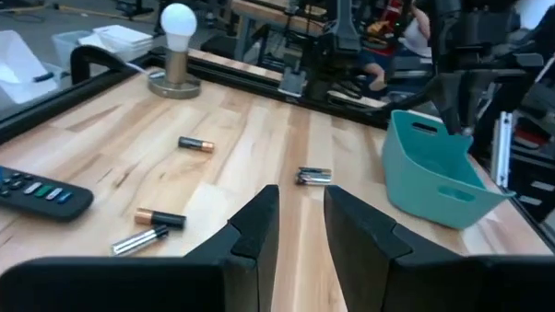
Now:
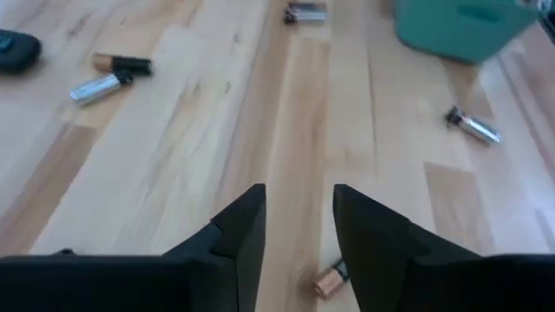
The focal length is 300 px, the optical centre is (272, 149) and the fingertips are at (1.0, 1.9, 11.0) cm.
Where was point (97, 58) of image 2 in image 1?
[139, 212]
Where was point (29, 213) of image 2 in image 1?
out of view
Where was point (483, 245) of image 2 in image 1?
out of view
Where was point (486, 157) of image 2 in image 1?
out of view
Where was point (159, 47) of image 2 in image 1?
[191, 203]
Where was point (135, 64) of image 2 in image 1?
[172, 221]
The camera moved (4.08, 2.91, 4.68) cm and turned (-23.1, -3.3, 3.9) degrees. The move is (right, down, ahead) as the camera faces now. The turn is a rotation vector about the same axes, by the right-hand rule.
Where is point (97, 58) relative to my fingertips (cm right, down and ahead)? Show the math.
Match in image 1: (139, 212)
Lens distortion: small
Without the rotation = (139, 212) rotated by (23.1, 3.3, -3.9) degrees = (161, 98)
Parallax in x = 161 - 97 = 64 px
Pixels from centre = 161 - 272 = -111 px
Depth = (focal length · move right - pixels from centre · move ahead) / parallax = (300 · 4.08 - (-111) · 4.68) / 64 = (1224 - (-519.48)) / 64 = 1743.48 / 64 = 27.2 cm
Right of the camera ≈ -16.1 cm
Down from the camera ≈ -8.4 cm
From the fingertips = (right, down, depth) - fingertips = (-16.1, -8.4, 27.2) - (1.0, 1.9, 11.0) = (-17.1, -10.3, 16.2) cm
If I closed now, would that point be between the fingertips? no
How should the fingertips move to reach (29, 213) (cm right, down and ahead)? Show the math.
Match in image 1: out of view, so can't triangulate
Estimated depth ≈ 19.3 cm
Right of the camera ≈ -15.9 cm
Down from the camera ≈ 4.2 cm
From the fingertips = (right, down, depth) - fingertips = (-15.9, 4.2, 19.3) - (1.0, 1.9, 11.0) = (-16.9, 2.3, 8.3) cm
If I closed now, would that point be between the fingertips? no
